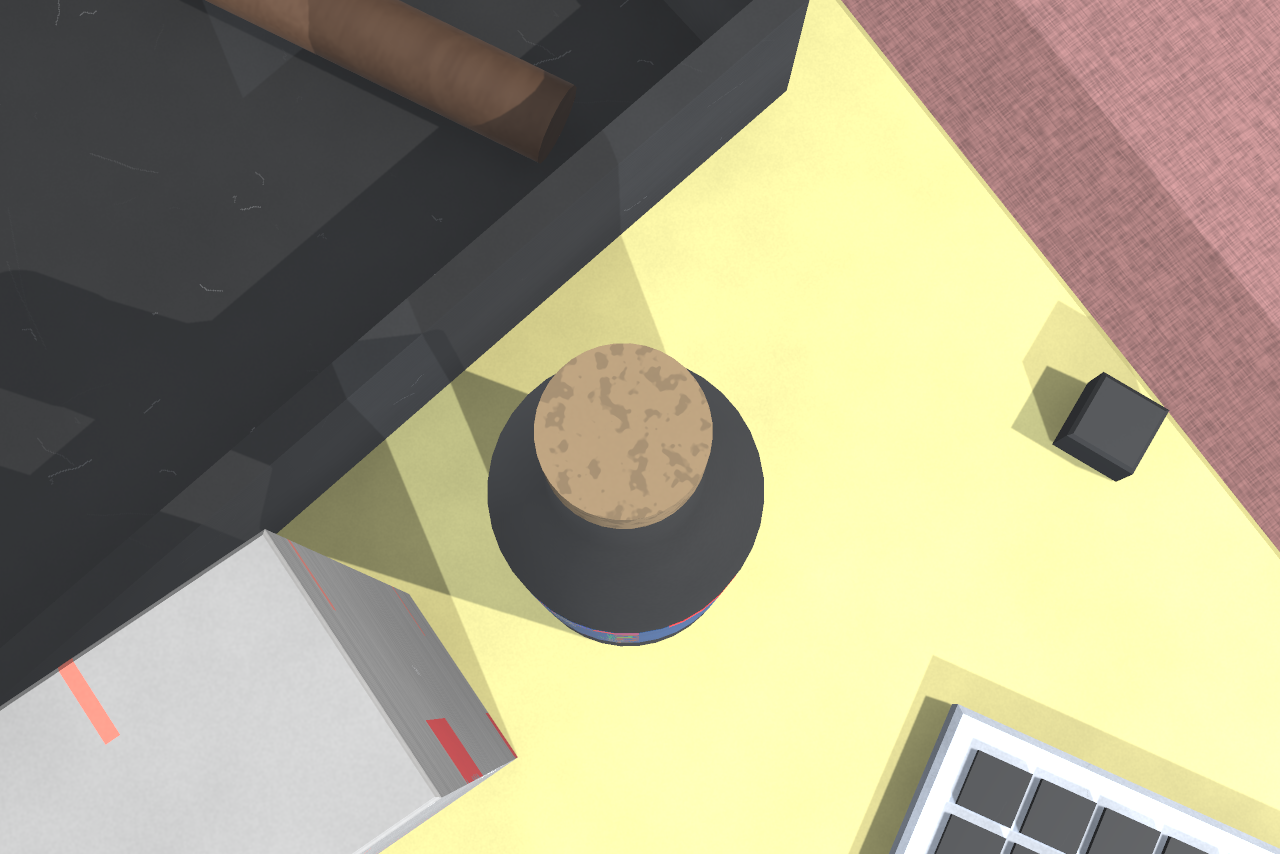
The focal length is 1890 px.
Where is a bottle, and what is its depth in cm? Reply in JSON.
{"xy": [625, 494], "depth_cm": 31.5}
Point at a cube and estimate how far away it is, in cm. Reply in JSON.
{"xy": [1110, 427], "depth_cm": 52.9}
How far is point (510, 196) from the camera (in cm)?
55.6
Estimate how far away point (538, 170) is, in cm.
55.8
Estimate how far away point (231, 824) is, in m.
0.32
